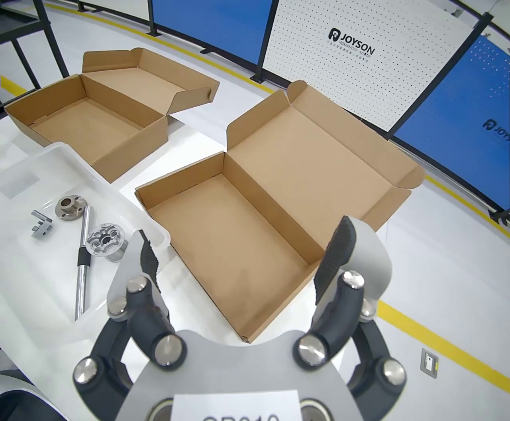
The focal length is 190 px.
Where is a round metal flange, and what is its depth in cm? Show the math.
Position in the image: (69, 208)
Edges: (63, 219), (76, 195)
Apparent span = √((76 - 63)² + (219 - 195)²) = 27 px
True span ≈ 5.0 cm
Distance from the camera = focal length × true span / apparent span = 190 × 5.0 / 27 = 35.2 cm
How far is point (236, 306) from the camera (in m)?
0.328
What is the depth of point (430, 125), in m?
1.540
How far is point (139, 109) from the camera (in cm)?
48.0
